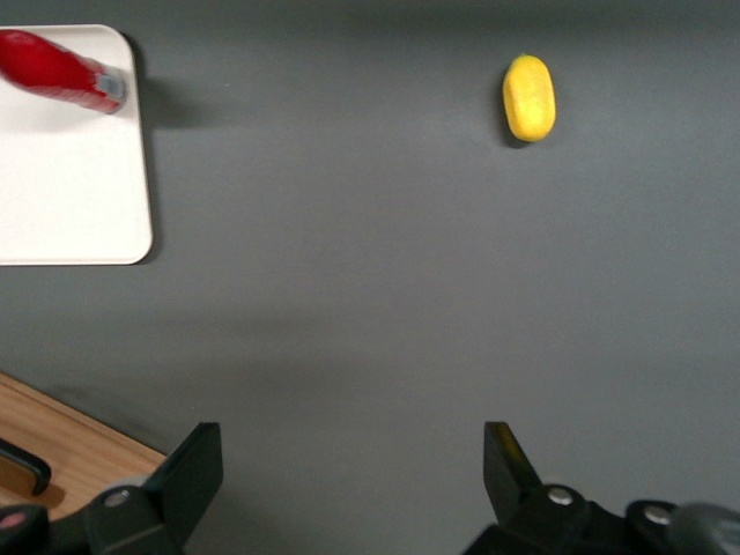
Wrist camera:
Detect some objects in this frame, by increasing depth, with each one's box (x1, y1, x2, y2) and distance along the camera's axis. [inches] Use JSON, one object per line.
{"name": "red bottle", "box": [0, 30, 126, 113], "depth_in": 15.0}
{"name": "yellow lemon", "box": [503, 54, 556, 142], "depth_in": 17.9}
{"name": "white tray", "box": [0, 25, 151, 265], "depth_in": 20.7}

